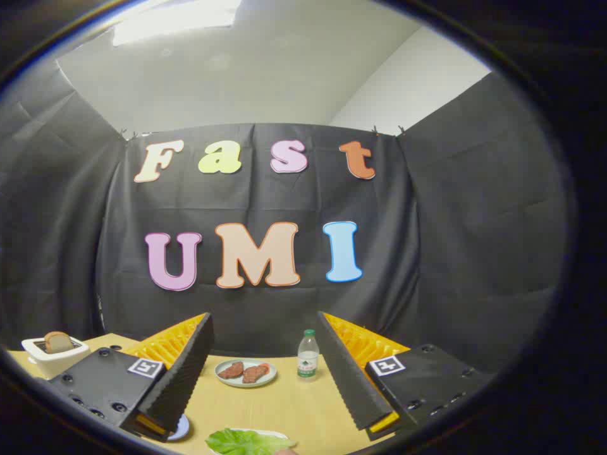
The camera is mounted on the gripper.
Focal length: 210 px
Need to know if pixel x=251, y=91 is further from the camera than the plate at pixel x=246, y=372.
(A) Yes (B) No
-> A
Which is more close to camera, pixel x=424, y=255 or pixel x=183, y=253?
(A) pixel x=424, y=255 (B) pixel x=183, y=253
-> B
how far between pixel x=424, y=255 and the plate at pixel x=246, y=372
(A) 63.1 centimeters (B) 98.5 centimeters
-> B
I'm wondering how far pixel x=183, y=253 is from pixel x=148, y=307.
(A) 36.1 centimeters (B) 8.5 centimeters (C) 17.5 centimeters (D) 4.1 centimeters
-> A
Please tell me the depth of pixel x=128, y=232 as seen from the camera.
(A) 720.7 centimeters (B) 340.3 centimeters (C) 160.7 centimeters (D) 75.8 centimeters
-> D
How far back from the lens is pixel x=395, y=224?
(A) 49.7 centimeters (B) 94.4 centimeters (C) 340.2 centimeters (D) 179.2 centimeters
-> B
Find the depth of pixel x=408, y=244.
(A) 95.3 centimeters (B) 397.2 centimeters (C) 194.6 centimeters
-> A
